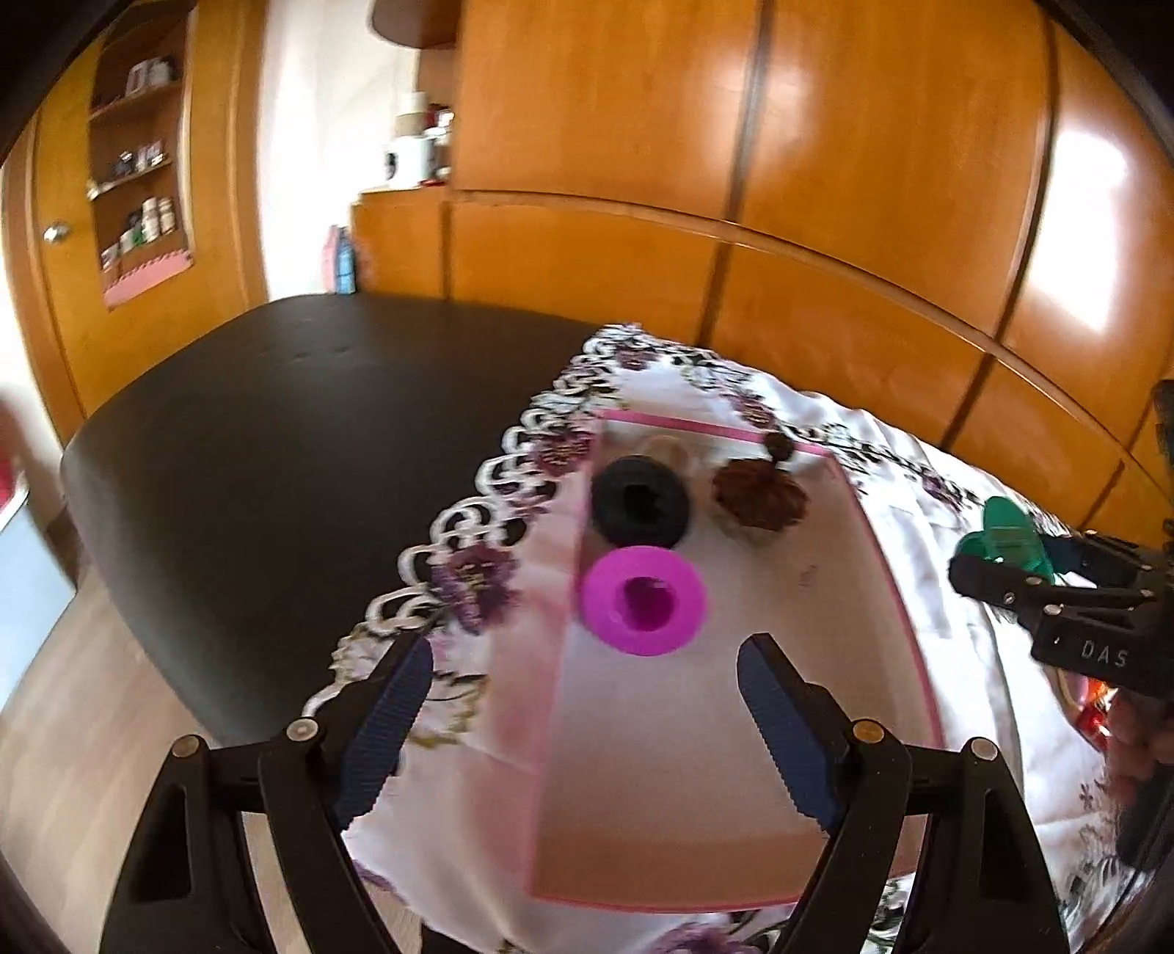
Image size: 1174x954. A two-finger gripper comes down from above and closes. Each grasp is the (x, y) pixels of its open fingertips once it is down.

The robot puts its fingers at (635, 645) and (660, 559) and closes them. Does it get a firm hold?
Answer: Yes

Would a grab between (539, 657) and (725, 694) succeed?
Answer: No

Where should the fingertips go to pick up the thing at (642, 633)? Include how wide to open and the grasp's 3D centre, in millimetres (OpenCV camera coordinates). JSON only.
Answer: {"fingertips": [[557, 591], [725, 620]], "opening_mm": 80, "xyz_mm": [27, 44, 205]}

